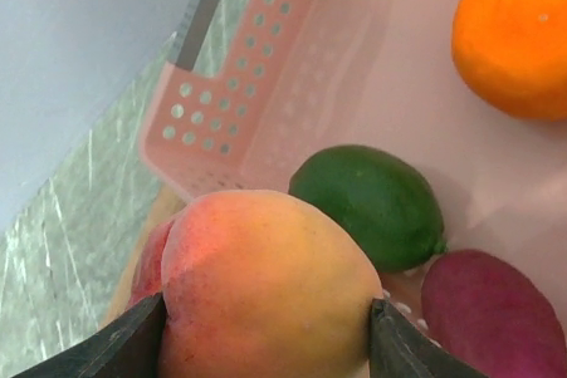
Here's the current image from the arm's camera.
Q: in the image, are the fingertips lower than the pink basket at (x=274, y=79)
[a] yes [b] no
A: a
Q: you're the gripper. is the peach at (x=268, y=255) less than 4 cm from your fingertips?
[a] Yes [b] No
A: a
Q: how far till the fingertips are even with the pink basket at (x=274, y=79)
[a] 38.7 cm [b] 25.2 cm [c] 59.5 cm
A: b
